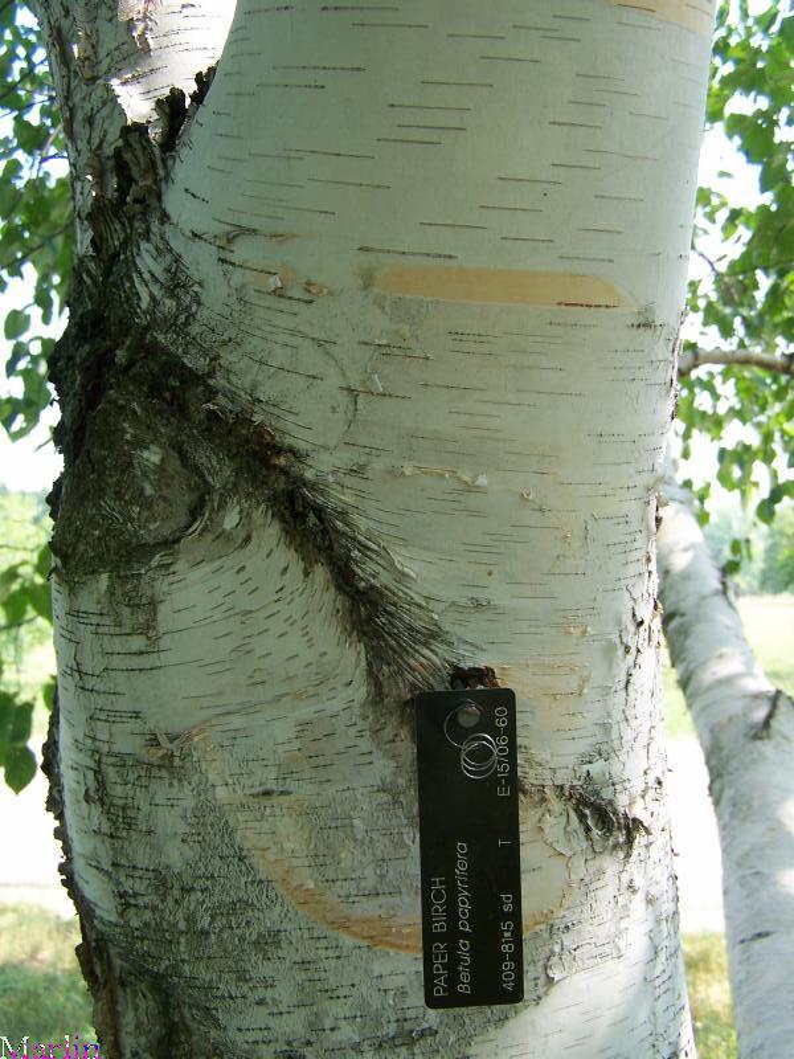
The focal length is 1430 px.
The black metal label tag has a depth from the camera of 0.450 metres.
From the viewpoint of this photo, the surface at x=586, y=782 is 0.465 metres away.
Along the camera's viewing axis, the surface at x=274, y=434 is 0.451 metres out.
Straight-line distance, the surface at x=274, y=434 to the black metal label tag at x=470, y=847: 0.144 metres.
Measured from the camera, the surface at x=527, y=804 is 0.455 metres away.
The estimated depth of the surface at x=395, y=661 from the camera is 0.449 metres.
